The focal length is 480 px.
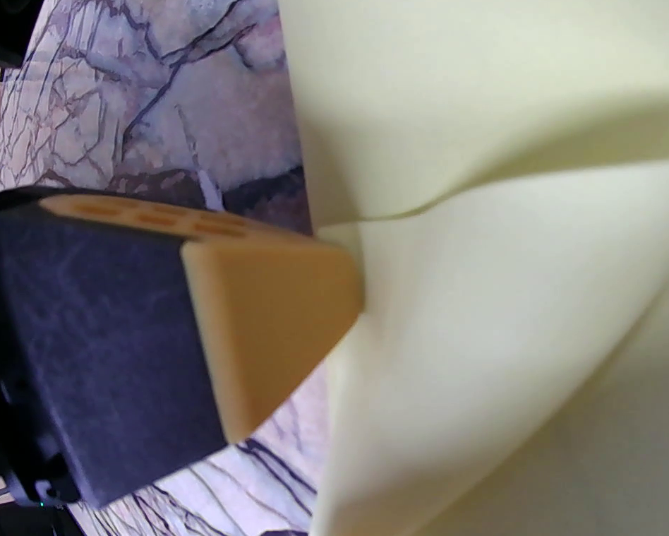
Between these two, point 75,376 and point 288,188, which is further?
point 288,188

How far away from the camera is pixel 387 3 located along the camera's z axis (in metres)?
0.09

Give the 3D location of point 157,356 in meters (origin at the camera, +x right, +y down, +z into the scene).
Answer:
(-0.027, 0.013, 0.067)

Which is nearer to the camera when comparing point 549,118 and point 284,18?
point 549,118

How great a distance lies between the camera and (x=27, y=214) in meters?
0.06

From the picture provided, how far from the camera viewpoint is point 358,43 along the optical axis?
0.10 metres

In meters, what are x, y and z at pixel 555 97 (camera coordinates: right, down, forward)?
(0.038, -0.029, 0.071)

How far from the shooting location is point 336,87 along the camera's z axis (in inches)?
4.02

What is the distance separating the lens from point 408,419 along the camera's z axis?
9.5 cm

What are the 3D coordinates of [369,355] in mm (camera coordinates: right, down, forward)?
(8, 19, 101)

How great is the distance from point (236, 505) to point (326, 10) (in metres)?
0.15

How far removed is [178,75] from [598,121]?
0.13 metres

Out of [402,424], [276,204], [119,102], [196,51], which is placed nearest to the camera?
[402,424]

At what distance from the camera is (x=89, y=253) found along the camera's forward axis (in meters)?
0.06

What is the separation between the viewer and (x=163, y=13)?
6.02 inches

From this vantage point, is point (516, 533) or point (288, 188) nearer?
point (516, 533)

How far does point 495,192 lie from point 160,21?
14.5cm

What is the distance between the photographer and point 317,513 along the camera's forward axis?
11.4 cm

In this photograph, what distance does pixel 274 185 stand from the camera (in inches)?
4.63

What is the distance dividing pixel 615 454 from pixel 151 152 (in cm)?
16.7

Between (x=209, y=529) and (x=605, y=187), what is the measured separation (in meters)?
0.17

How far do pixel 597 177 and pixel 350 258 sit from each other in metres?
0.05

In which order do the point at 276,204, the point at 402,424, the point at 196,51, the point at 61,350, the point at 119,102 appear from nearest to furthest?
the point at 61,350, the point at 402,424, the point at 276,204, the point at 196,51, the point at 119,102
